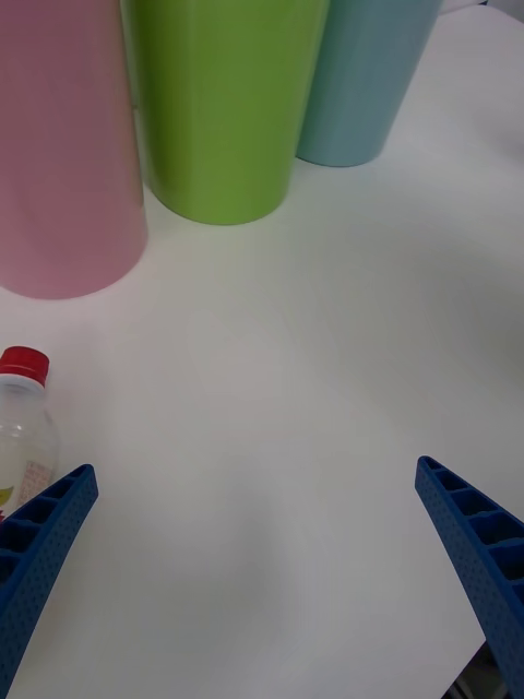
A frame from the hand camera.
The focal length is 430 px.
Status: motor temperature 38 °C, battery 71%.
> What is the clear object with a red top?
A small bottle
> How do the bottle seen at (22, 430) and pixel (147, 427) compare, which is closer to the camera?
The bottle seen at (22, 430).
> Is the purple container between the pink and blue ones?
The middle container is green, not purple.
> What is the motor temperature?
The motor temperature is 38 °C.
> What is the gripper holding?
Nothing
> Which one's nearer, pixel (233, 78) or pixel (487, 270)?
Pixel (233, 78).
